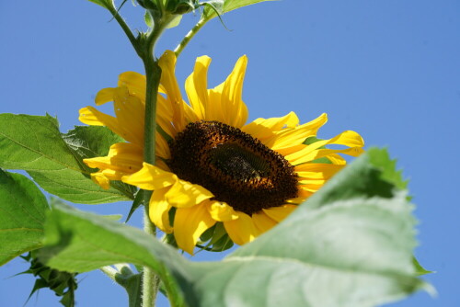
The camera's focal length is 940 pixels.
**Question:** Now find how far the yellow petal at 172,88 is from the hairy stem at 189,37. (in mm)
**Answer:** 52 mm

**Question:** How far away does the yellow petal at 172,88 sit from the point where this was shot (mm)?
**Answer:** 662 mm

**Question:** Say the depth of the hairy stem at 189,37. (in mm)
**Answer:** 623 mm

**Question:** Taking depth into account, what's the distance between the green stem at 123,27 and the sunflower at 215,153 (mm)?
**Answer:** 144 mm

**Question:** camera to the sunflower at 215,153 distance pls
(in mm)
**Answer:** 695 mm

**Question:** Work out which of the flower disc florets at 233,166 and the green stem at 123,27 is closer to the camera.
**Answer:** The green stem

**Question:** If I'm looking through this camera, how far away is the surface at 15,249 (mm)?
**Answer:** 631 mm

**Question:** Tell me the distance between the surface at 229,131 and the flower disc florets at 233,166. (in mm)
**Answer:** 34 mm

